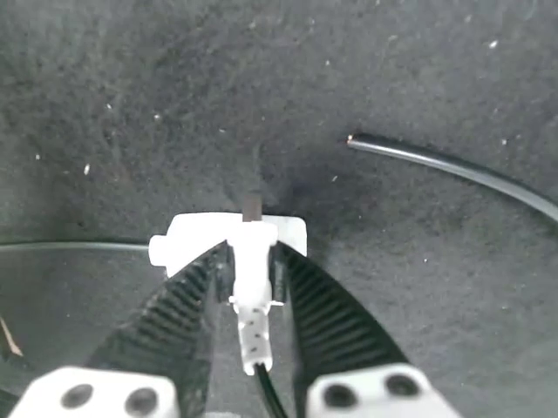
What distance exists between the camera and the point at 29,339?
20.6 cm

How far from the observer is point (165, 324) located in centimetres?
9.4

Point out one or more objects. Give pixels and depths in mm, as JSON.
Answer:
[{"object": "plug", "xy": [251, 323], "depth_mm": 125}]

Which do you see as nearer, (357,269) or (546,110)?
(546,110)

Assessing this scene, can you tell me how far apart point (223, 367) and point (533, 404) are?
17.0 cm

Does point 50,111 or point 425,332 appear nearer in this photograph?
point 50,111

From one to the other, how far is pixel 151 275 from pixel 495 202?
13.4cm

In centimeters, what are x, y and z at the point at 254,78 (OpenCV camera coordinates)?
(-0.6, -3.5, 11.2)

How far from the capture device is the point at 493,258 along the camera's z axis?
0.490ft

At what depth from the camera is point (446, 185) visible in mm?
130

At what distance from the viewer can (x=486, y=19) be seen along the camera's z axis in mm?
99

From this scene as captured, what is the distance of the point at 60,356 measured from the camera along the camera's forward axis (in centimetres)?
21.4

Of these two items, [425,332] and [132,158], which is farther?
[425,332]

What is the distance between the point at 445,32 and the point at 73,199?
0.430 ft

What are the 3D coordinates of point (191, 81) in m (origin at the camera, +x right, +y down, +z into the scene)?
(-0.024, -0.035, 0.114)

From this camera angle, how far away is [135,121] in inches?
4.83

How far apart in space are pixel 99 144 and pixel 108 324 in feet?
0.34

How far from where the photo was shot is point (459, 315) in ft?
0.56
